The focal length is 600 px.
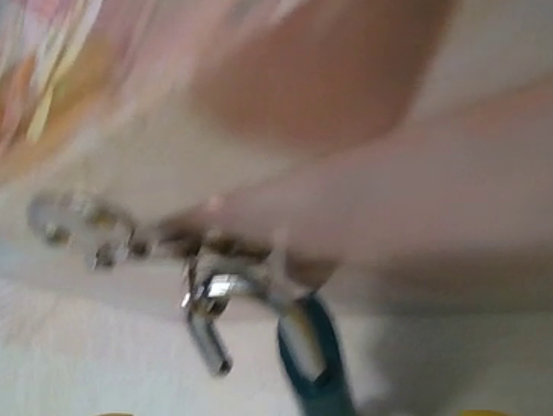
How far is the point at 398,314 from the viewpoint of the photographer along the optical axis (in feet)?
0.429

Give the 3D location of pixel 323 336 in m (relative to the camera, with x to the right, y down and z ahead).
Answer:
(0.008, 0.022, 0.104)

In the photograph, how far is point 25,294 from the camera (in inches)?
14.56

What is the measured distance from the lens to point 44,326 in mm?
321

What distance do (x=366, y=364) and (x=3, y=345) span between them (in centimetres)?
30.4

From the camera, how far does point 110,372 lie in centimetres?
24.0

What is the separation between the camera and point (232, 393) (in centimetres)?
17.2

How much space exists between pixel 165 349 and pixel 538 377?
0.454 feet

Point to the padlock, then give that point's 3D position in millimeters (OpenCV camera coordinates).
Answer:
[319, 386], at (8, 32, 105)

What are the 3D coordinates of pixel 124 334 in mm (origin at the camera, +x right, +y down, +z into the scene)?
(-61, 51, 241)

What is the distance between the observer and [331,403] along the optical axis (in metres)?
0.106

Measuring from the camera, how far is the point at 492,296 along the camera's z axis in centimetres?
10.4

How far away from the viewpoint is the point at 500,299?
10.5 cm
